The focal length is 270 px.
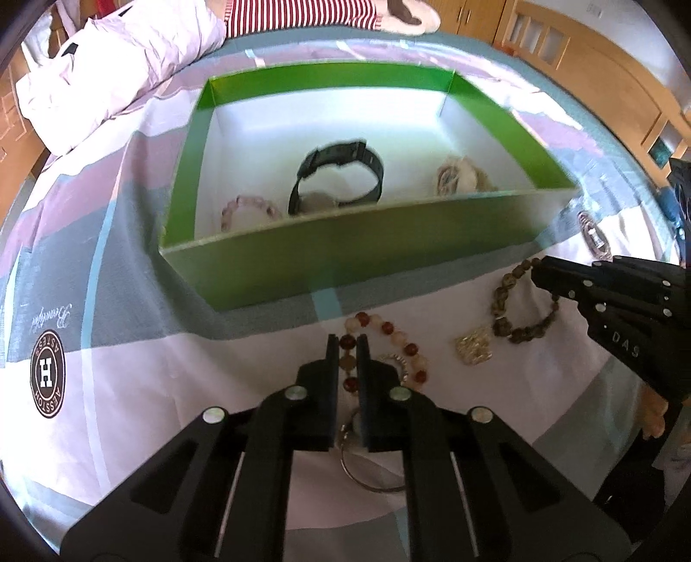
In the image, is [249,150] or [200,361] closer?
[200,361]

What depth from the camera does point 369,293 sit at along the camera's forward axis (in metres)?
0.166

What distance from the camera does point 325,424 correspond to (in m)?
0.068

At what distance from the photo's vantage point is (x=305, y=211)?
18.6 cm

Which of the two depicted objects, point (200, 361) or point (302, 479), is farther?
point (200, 361)

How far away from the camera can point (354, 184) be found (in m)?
0.210

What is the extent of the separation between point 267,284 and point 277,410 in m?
0.081

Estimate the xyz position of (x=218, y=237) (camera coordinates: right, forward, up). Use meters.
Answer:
(-0.049, 0.095, 0.015)

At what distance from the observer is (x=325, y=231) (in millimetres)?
110

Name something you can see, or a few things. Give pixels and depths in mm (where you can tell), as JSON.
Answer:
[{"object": "black watch", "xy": [340, 172]}, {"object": "pale quilt", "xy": [121, 56]}, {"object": "pink bead bracelet", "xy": [250, 207]}, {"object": "gold pendant", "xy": [475, 348], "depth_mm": 145}, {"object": "green box", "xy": [345, 255], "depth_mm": 134}, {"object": "silver ring", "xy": [367, 480]}]

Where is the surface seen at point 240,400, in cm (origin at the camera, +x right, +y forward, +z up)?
(-5.8, 12.8, -6.9)

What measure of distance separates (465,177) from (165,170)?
0.903ft

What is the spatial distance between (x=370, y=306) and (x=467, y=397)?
0.085 metres

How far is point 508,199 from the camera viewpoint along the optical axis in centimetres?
12.6

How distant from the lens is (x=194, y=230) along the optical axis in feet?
0.439

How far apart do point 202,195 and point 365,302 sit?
5.11 inches

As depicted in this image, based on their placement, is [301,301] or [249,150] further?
[249,150]

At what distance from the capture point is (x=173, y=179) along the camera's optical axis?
0.108 meters
